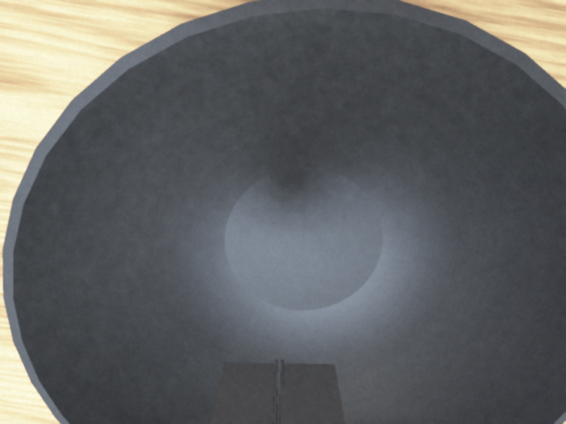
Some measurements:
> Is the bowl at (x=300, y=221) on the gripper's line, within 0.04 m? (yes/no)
yes
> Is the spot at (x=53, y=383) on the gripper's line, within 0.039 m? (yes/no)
no
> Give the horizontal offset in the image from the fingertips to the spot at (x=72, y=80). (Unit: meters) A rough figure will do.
About 0.09 m to the left, I think.
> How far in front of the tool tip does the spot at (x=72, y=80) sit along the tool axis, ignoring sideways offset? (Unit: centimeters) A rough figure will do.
It's 9 cm.
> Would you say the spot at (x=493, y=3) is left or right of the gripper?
It's right for the spot at (x=493, y=3).
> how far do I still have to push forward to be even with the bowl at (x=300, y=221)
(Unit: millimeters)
The bowl at (x=300, y=221) is 89 mm ahead.
